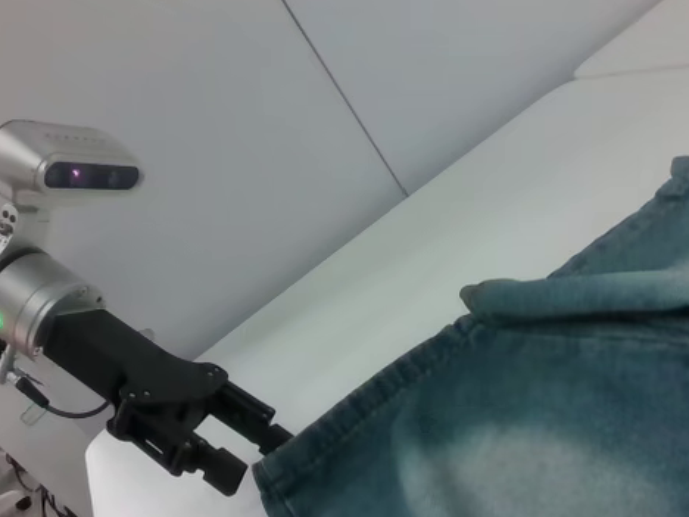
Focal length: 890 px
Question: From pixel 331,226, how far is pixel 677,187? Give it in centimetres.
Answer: 43.0 centimetres

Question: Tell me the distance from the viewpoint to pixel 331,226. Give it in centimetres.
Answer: 92.5 centimetres

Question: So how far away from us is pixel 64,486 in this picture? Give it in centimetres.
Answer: 139.2 centimetres

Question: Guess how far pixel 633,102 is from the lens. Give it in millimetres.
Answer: 757 millimetres

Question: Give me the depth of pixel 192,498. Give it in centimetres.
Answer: 60.3 centimetres

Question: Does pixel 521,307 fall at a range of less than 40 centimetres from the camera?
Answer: no

